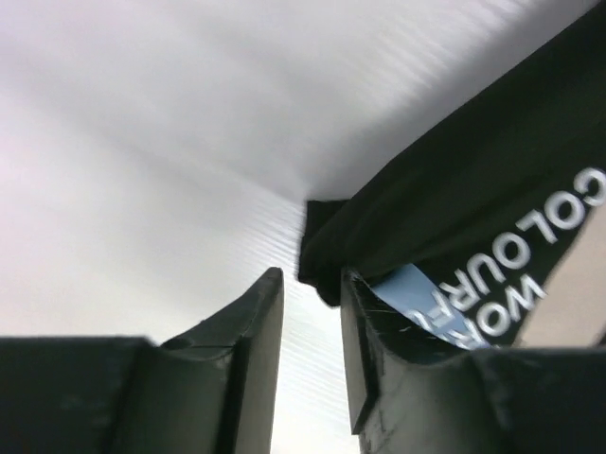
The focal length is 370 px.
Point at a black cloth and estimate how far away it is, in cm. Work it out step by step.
Position in the image: (512, 150)
Edge pixels: (439, 123), (546, 279)
Size in the image = √((546 - 439)² + (279 - 123)²) = 189 px
Physical size ≈ 7.7 cm
Depth = focal length × physical size / size in the image = 370 × 7.7 / 189 = 15.1 cm
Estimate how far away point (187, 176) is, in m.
0.175
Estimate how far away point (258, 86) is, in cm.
15.6
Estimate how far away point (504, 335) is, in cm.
14.7
